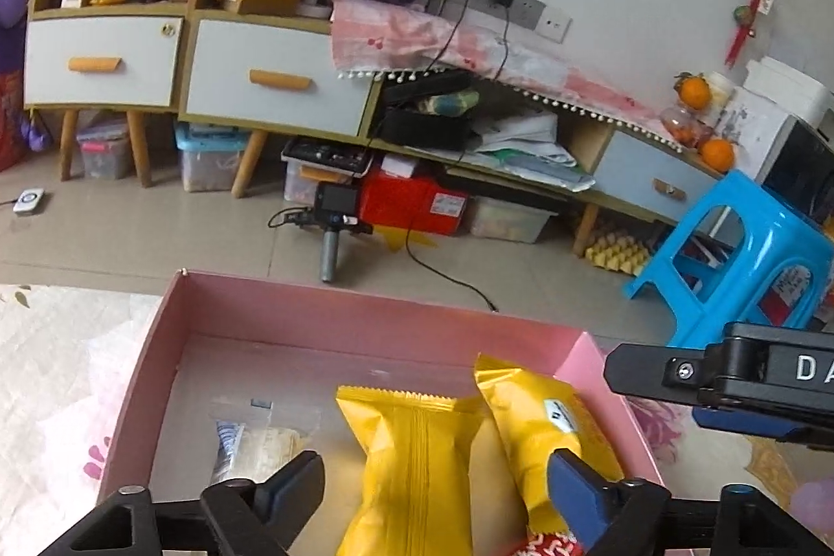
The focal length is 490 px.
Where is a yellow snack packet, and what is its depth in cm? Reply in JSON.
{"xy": [540, 415], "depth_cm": 23.5}
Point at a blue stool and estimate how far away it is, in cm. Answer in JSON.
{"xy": [778, 243], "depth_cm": 81.8}
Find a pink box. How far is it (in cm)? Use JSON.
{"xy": [228, 342], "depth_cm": 25.5}
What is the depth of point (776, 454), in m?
0.360
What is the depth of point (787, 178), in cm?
108.5
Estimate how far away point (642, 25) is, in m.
1.037
